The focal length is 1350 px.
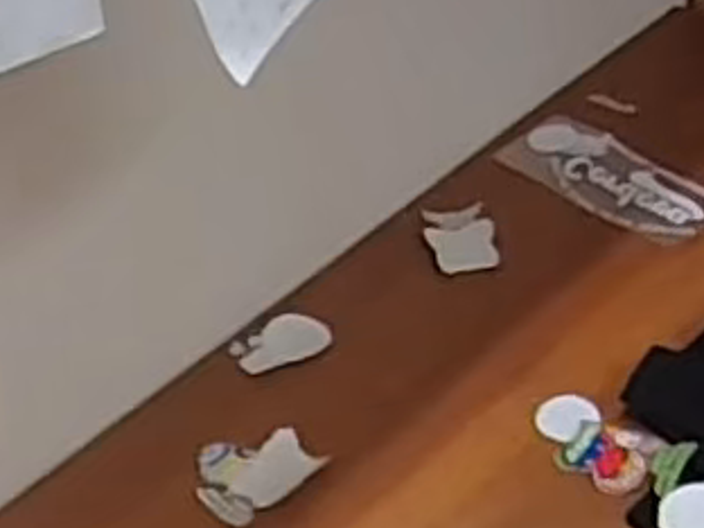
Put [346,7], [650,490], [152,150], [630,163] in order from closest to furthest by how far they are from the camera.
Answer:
[650,490]
[152,150]
[346,7]
[630,163]

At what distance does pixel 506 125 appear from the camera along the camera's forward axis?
151.0cm

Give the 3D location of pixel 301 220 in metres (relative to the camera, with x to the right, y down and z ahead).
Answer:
(-0.049, -0.043, 1.319)

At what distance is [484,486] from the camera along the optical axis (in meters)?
1.11

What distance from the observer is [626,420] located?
113.8cm

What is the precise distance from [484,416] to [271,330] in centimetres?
23.4

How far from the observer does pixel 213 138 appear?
122.2 centimetres

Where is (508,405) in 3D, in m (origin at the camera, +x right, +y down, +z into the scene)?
(0.137, 0.123, 1.182)

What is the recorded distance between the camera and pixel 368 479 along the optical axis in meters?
1.11

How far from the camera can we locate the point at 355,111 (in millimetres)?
1345

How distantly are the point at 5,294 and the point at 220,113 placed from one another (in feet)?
0.82

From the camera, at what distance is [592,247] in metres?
1.35

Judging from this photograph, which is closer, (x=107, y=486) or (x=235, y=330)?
(x=107, y=486)

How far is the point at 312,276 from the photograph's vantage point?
1.34 metres

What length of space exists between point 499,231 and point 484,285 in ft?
0.25

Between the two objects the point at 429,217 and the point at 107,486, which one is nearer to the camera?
the point at 107,486

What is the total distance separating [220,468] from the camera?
44.83 inches

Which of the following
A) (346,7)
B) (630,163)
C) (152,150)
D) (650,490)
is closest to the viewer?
(650,490)

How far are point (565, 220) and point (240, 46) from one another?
761 millimetres

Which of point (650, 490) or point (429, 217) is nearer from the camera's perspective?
point (650, 490)

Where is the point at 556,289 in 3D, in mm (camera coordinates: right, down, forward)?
(197, 25, 1305)

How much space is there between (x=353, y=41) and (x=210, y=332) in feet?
1.04

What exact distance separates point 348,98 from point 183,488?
42.8 cm
